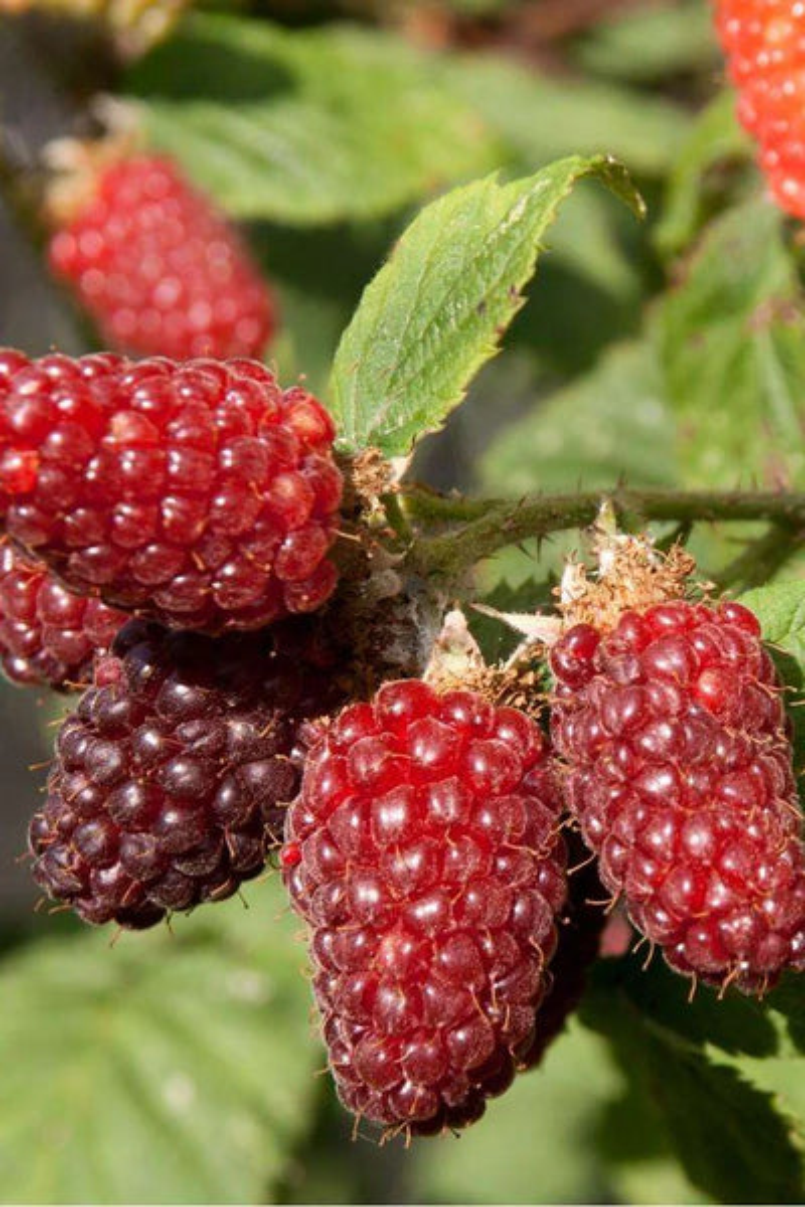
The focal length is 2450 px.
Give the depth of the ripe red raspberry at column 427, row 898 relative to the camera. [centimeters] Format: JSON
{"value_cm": 19.1}
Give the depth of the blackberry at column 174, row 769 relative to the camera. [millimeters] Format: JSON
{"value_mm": 200}
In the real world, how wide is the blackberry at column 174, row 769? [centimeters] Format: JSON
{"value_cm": 2.0}
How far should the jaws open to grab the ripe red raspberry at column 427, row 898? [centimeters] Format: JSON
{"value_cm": 2.1}
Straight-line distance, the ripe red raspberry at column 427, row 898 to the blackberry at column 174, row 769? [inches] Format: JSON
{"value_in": 1.0}
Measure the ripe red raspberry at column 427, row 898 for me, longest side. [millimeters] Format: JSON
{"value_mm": 35}
